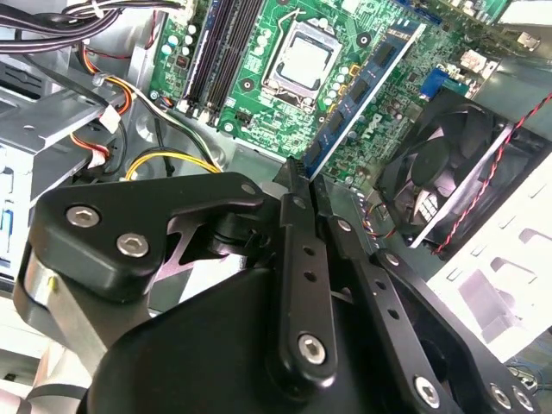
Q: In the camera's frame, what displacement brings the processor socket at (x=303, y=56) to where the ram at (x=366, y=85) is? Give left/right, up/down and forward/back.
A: 0.017 m to the right, 0.072 m down, 0.135 m back.
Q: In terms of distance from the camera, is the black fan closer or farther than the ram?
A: Farther.
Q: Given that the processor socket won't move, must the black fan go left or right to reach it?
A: Left.
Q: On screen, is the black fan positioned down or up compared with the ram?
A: Down.
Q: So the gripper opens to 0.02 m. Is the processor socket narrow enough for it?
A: No.
